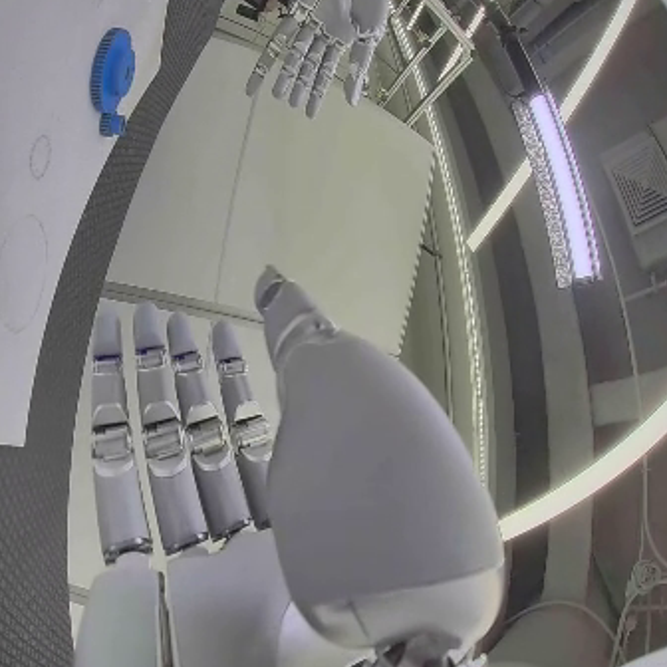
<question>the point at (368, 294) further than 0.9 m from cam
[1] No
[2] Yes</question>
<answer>2</answer>
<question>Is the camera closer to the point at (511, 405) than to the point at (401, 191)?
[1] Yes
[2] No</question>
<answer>2</answer>
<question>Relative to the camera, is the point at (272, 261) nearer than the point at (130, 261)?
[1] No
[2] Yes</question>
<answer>1</answer>
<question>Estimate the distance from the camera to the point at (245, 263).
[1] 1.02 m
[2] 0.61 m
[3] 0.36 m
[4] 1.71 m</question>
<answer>1</answer>
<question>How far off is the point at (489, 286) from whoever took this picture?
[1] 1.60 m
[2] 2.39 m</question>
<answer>2</answer>
